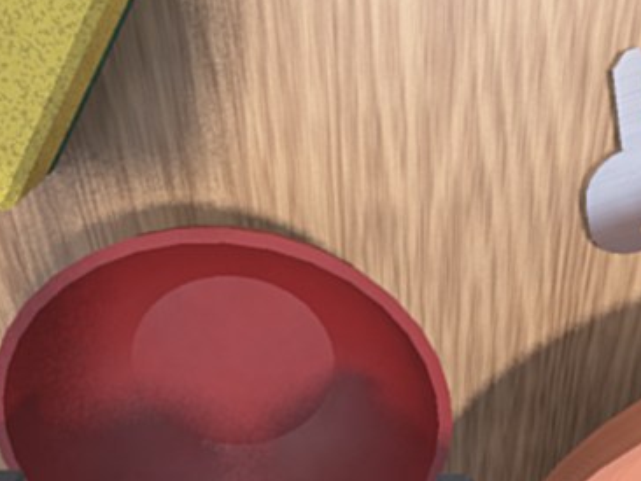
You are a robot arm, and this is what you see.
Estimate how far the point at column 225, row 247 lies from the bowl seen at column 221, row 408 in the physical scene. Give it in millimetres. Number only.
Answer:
56
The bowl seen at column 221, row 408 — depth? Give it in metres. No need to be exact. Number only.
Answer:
0.18
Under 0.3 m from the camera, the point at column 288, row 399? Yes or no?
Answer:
Yes.
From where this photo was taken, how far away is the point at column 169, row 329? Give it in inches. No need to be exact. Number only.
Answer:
7
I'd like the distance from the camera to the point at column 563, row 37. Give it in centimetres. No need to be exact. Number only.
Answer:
15
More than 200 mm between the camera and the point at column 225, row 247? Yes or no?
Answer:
No.
